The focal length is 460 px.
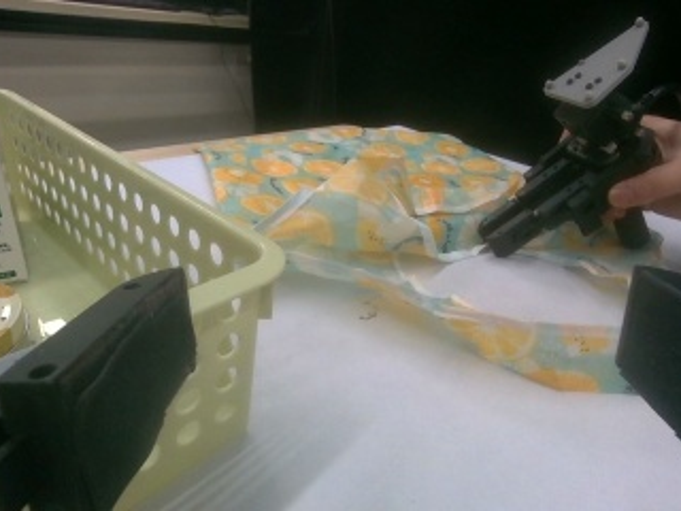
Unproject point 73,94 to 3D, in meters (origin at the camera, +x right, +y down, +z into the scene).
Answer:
(-0.766, -0.462, 1.342)

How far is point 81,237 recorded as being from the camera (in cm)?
26.6

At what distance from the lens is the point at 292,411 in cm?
19.8

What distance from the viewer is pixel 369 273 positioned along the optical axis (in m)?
0.29

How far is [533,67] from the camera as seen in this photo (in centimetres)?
87.8

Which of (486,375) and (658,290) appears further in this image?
(486,375)

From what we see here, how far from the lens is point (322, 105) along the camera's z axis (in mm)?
1487

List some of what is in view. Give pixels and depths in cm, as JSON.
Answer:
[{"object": "pale yellow perforated basket", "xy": [228, 256], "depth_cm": 17.2}, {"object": "bag", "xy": [356, 179], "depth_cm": 30.0}]

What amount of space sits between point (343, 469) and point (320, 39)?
142.8 cm

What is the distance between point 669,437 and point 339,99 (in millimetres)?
1368

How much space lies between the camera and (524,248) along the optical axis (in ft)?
1.18

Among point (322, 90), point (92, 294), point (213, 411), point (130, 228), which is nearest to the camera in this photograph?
point (213, 411)

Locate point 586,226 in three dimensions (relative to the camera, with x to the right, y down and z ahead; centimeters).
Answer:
(18.2, -2.1, 33.3)

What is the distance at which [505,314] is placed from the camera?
0.928 ft

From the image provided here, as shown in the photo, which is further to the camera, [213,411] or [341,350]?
[341,350]

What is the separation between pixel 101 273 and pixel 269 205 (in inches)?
5.79

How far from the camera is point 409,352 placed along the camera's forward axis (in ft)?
0.79

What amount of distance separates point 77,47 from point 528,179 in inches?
54.33
